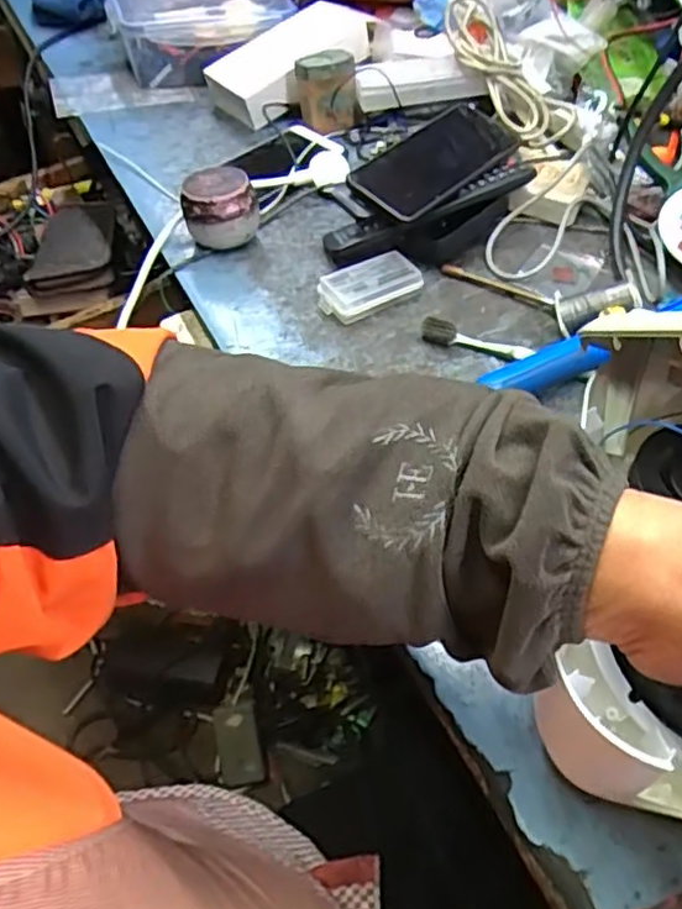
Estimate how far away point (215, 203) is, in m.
0.623
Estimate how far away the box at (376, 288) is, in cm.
61.8
